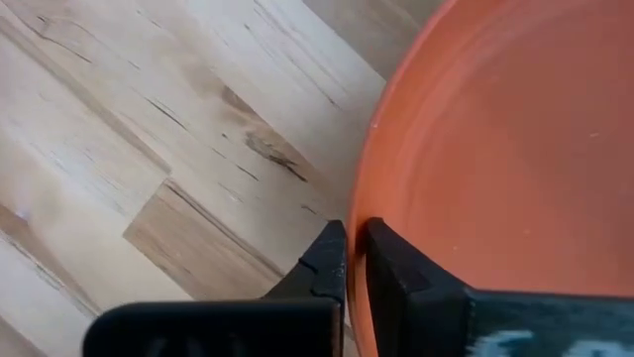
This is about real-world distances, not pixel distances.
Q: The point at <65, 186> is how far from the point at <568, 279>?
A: 22.6 centimetres
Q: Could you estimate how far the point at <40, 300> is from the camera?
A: 16.5 centimetres
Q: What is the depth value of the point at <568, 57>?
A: 11.4 centimetres
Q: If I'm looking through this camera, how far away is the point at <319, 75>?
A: 12.6 centimetres
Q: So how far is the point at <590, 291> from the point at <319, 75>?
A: 14.1 centimetres
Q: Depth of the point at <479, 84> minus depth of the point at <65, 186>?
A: -3.0 centimetres
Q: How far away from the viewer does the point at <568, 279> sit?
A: 13.1 centimetres
